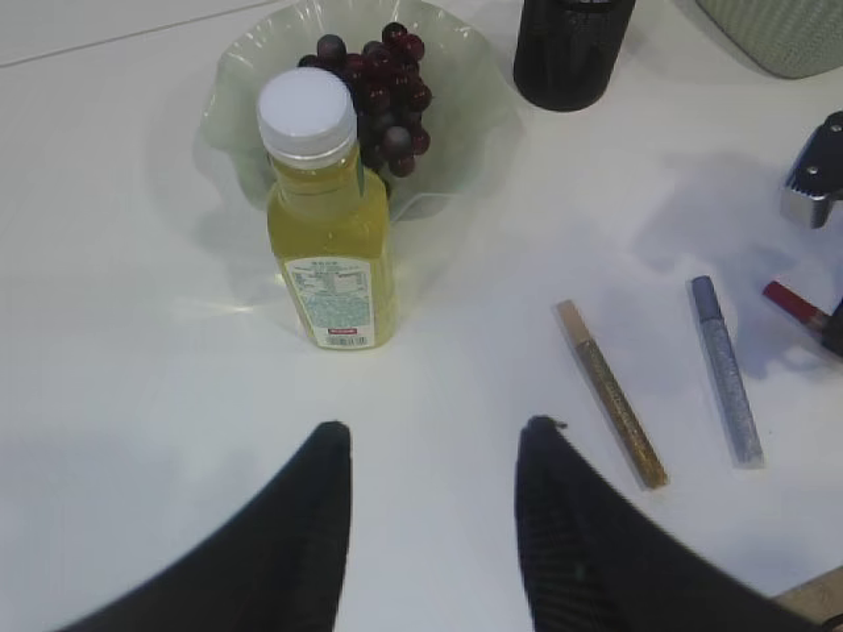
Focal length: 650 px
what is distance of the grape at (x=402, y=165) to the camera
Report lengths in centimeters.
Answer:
That's 44.8cm.
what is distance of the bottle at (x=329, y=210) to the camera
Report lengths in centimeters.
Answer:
That's 30.5cm.
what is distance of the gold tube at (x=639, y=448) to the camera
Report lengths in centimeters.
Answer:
That's 39.5cm.
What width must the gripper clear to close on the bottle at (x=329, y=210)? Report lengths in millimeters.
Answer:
That'd be about 59mm.
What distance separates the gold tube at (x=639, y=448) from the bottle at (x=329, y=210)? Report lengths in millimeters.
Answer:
~238mm
